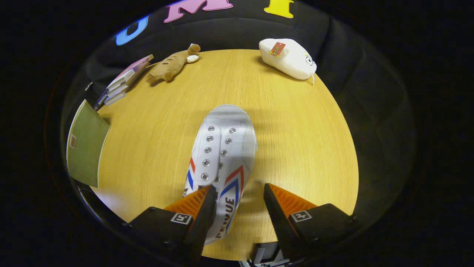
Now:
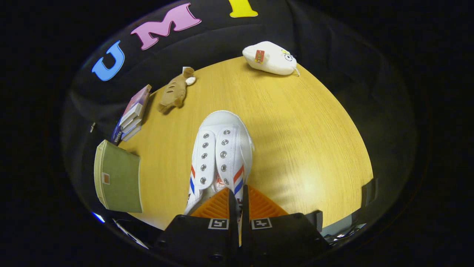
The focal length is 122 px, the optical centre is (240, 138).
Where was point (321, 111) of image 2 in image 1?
[325, 129]
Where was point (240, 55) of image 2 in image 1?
[256, 47]
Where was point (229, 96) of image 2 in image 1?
[225, 82]
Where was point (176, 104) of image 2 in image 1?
[165, 77]
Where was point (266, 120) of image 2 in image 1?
[258, 120]
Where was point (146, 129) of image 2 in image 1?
[128, 98]
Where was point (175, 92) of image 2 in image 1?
[170, 65]
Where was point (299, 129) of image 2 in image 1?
[295, 143]
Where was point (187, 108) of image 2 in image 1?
[174, 84]
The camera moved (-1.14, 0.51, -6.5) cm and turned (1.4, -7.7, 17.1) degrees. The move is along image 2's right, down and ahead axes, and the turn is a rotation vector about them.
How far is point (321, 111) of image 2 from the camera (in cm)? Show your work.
Same point in image 1: (325, 129)
Lens distortion: too large to triangulate
Estimated depth ≈ 25.1 cm
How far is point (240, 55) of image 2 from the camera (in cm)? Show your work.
Same point in image 1: (256, 47)
Lens distortion: too large to triangulate
Estimated depth ≈ 54.8 cm
